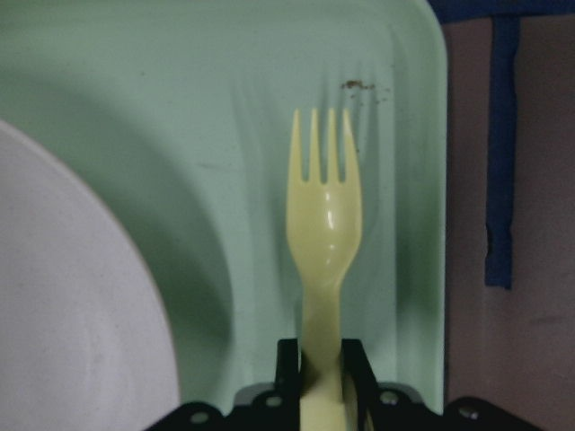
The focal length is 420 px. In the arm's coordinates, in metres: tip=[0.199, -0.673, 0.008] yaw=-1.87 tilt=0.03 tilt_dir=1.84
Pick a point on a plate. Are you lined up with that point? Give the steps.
Plate: pixel (88, 364)
Where the gripper would land: (321, 368)
Gap right in the image ≈ -0.091 m
Gap up in the image ≈ 0.001 m
Image right, in the arm's axes = (cos(yaw), sin(yaw)) = (cos(-1.87), sin(-1.87)) = (-0.295, -0.956)
Image up, in the arm's axes = (-sin(yaw), cos(yaw)) = (0.956, -0.295)
Move = gap right × image right + gap up × image up = -0.091 × (-0.295, -0.956) + 0.001 × (0.956, -0.295) = (0.028, 0.087) m
Goal = tip + move = (0.199, -0.673) + (0.028, 0.087) = (0.227, -0.586) m
Distance to move = √(0.028² + 0.087²) = 0.091 m
Lined up (within 0.02 m)? 0.091 ≥ 0.02, so no
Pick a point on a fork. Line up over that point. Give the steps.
Fork: pixel (324, 208)
Where the gripper would land: (321, 368)
Gap right in the image ≈ 0.002 m
Gap up in the image ≈ 0.062 m
Image right, in the arm's axes = (cos(yaw), sin(yaw)) = (cos(-1.87), sin(-1.87)) = (-0.295, -0.956)
Image up, in the arm's axes = (-sin(yaw), cos(yaw)) = (0.956, -0.295)
Move = gap right × image right + gap up × image up = 0.002 × (-0.295, -0.956) + 0.062 × (0.956, -0.295) = (0.059, -0.020) m
Goal = tip + move = (0.199, -0.673) + (0.059, -0.020) = (0.258, -0.693) m
Distance to move = √(0.059² + (-0.020)²) = 0.062 m
Already lined up (within 0.02 m)? 0.062 ≥ 0.02, so no
